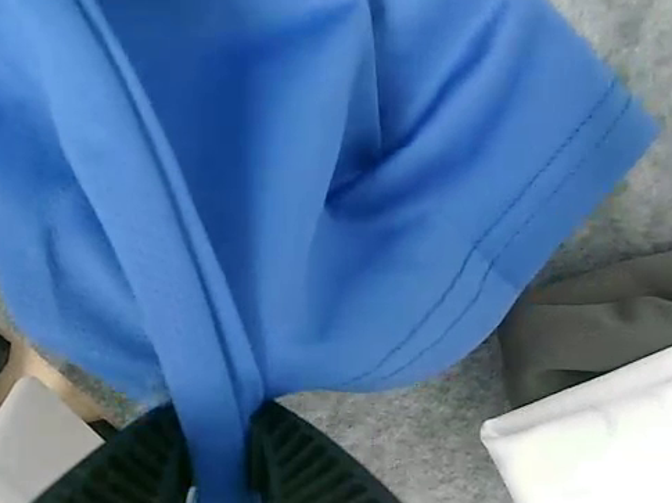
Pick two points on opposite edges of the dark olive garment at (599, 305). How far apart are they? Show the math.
Real span ≈ 3.2 cm
Endpoints: (586, 272), (623, 365)
Span in pixels = √((623 − 586)² + (365 − 272)²) = 100 px
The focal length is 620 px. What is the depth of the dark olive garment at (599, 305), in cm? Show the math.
Depth = focal length × real span ÷ span in pixels = 620 × 3.2 ÷ 100 = 19.8 cm
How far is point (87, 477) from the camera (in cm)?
10.0
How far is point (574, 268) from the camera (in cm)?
21.1
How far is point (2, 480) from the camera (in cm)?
14.5
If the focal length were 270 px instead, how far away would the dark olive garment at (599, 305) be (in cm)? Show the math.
Depth = focal length × real span ÷ span in pixels = 270 × 3.2 ÷ 100 = 8.6 cm
